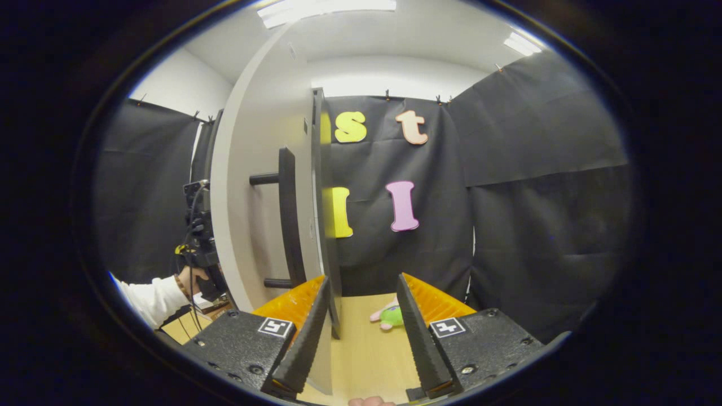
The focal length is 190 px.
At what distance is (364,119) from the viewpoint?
1.03 m

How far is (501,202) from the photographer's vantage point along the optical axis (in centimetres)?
73.3

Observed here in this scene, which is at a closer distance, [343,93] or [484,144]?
[484,144]

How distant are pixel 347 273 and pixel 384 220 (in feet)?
1.39

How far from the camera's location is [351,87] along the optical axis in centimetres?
104.5

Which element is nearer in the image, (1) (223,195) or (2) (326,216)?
(1) (223,195)

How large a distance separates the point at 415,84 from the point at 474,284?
1.66 m

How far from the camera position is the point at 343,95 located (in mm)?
1039

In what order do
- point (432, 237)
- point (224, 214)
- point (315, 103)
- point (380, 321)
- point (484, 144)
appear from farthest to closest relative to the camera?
point (432, 237), point (484, 144), point (380, 321), point (315, 103), point (224, 214)

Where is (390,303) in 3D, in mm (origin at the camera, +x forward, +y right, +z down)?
(777, 140, 542)

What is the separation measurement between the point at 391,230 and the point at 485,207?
1.854 ft

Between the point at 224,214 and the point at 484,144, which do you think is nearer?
the point at 224,214

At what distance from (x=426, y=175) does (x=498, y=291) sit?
899 millimetres

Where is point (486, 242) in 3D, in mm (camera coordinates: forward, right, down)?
(850, 713, 231)

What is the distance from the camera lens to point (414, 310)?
88mm

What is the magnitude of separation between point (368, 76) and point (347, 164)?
858mm

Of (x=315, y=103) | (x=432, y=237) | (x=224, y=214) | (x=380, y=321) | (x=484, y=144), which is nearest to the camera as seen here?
(x=224, y=214)

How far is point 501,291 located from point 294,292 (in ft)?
3.67

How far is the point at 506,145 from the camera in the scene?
0.63 meters

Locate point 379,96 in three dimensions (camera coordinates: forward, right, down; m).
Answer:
(1.040, 0.117, -0.864)

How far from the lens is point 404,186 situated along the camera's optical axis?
1.00 meters

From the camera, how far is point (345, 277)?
3.331 ft

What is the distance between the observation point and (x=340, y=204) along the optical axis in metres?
1.03
